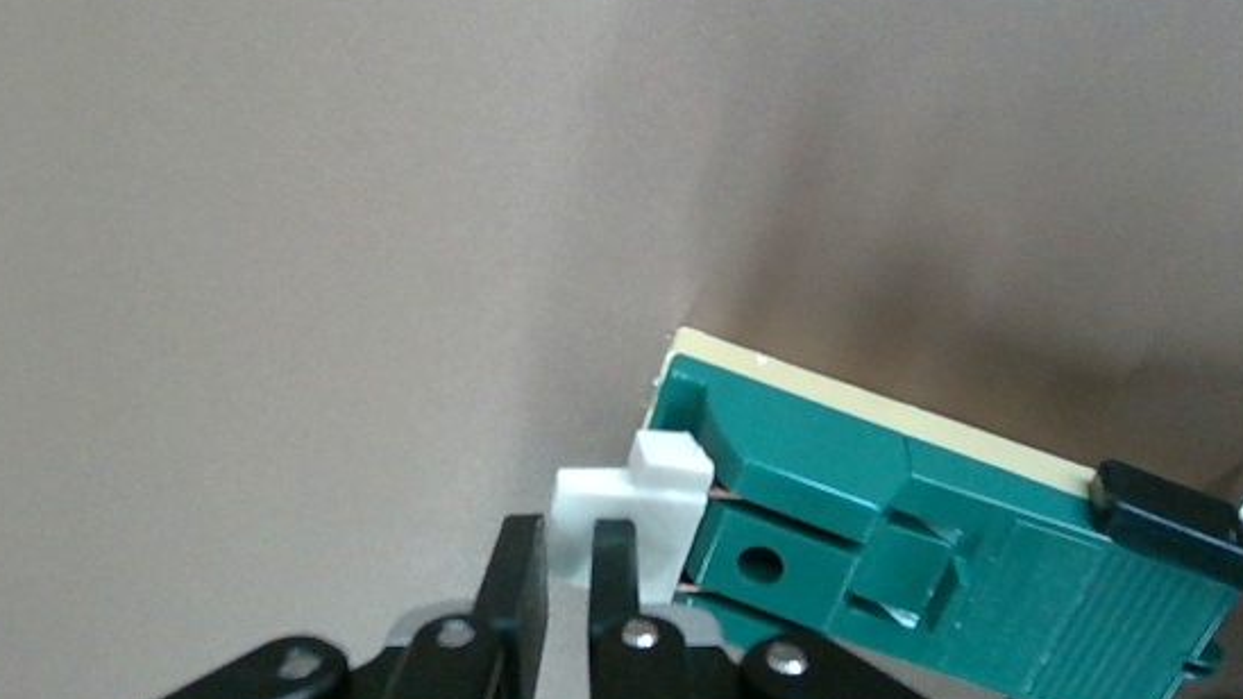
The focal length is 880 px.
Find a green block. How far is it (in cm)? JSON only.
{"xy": [860, 529], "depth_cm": 15.7}
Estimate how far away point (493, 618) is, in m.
0.126
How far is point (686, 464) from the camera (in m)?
0.162
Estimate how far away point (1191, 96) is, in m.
0.168
